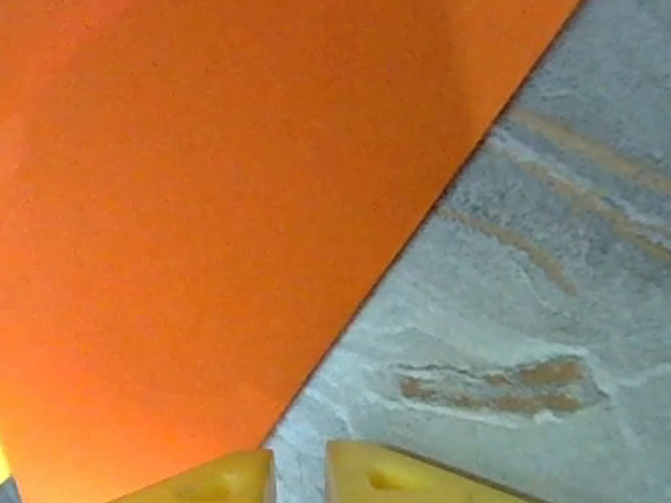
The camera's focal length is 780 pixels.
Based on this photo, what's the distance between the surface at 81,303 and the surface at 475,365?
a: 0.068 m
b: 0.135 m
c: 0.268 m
a
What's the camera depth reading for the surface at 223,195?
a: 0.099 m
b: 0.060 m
a
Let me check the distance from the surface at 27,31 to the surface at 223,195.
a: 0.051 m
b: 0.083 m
a
